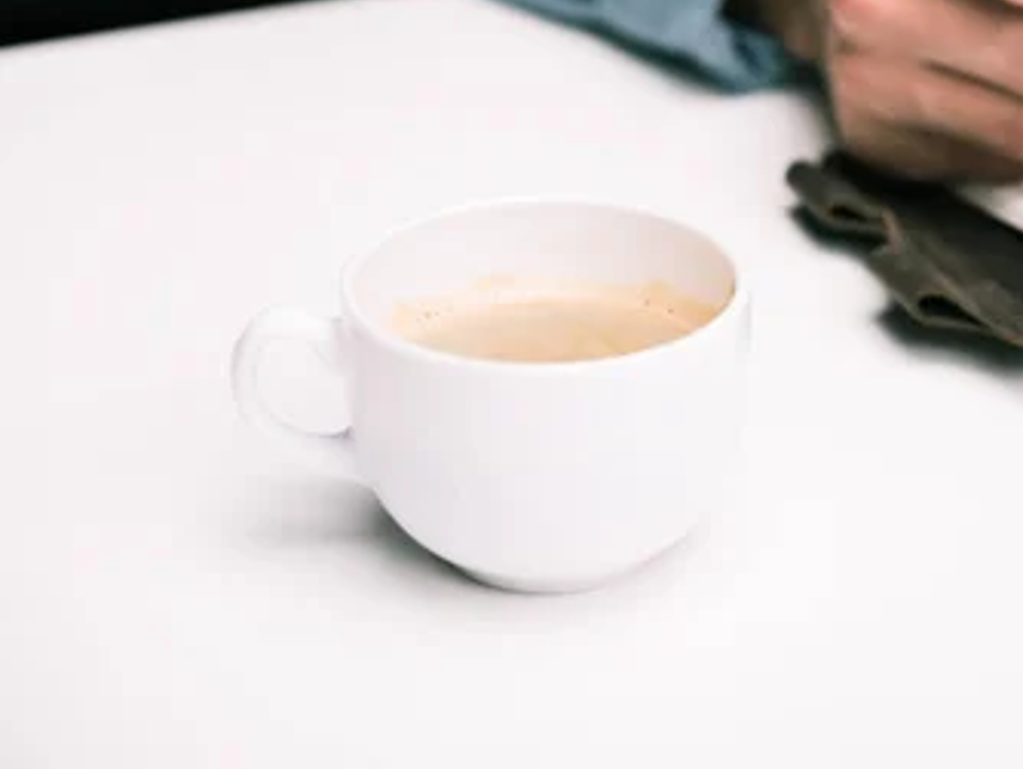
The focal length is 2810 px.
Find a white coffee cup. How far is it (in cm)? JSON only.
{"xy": [516, 421], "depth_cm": 53.9}
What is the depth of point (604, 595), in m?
0.567
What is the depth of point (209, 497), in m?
0.588
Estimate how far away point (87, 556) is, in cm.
56.9
